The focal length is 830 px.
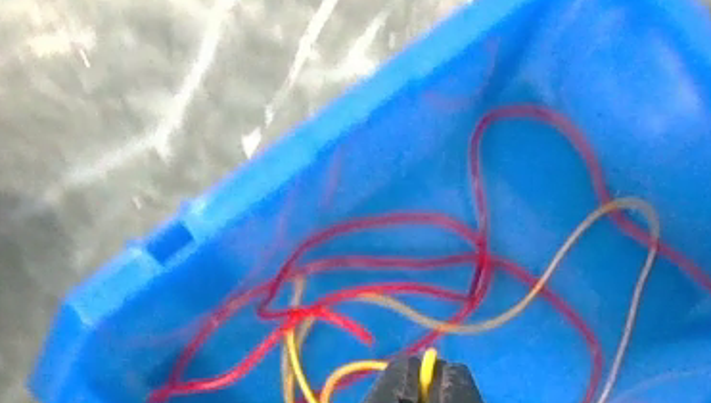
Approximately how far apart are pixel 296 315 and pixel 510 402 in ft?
0.31

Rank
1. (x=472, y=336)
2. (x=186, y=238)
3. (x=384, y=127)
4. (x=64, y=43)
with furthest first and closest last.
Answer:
(x=64, y=43), (x=472, y=336), (x=384, y=127), (x=186, y=238)

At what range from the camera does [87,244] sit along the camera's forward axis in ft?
1.14

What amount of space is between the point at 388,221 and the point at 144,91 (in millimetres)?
113

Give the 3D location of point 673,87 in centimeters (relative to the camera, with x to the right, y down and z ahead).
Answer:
(10.9, -3.9, 27.6)

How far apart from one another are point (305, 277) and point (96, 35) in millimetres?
132

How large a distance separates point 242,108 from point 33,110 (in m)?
0.08

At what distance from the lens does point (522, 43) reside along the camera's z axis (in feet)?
0.98

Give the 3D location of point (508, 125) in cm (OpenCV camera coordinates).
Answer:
(6.7, -3.2, 35.7)

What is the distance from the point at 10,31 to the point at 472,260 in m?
0.21

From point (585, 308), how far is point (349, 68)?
0.14 m

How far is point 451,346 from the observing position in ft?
1.11

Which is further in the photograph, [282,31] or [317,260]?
[282,31]

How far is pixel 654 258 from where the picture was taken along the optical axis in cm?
34.7

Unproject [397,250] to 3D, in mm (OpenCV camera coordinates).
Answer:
(18, 21, 345)

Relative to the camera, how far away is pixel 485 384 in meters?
0.34

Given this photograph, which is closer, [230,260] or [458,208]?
[230,260]

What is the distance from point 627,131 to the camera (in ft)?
1.05

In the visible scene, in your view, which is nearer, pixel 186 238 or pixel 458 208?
pixel 186 238

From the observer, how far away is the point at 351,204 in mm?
340

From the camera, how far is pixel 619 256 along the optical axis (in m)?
0.35

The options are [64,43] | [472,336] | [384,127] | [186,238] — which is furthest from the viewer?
[64,43]

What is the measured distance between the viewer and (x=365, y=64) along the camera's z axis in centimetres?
36.7
